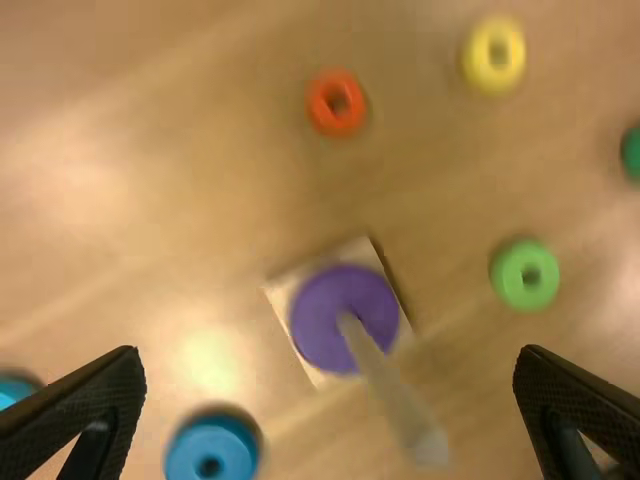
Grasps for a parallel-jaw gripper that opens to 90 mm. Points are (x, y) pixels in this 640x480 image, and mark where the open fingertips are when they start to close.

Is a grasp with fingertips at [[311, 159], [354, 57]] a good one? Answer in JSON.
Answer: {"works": true}

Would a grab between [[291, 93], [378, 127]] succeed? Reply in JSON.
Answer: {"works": true}

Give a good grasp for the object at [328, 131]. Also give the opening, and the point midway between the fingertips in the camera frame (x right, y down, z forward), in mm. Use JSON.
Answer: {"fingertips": [[296, 90], [372, 130]], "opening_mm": 64, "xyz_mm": [9, -96, 293]}

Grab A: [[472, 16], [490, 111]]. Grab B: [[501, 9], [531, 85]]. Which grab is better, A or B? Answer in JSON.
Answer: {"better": "A", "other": "slips"}

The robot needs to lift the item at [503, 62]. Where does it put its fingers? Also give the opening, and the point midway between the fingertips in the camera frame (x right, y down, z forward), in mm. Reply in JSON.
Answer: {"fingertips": [[460, 24], [512, 100]], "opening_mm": 72, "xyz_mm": [128, -138, 305]}

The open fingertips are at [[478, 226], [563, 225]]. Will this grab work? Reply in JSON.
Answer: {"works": false, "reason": "misses"}

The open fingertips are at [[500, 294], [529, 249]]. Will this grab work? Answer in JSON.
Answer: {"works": false, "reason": "too_narrow"}

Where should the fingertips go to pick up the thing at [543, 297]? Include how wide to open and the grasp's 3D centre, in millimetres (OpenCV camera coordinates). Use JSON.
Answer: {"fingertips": [[508, 318], [527, 230]], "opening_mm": 73, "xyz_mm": [158, 29, 315]}

